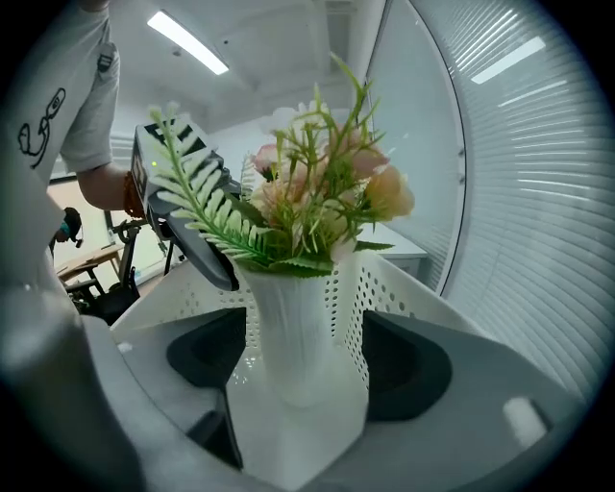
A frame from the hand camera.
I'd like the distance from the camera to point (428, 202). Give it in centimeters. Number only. 54.6
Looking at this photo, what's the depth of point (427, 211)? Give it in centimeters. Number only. 55.8
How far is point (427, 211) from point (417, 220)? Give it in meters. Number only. 0.094
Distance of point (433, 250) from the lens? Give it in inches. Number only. 20.0
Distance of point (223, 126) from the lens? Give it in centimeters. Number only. 232.1
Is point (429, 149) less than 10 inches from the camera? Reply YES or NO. NO
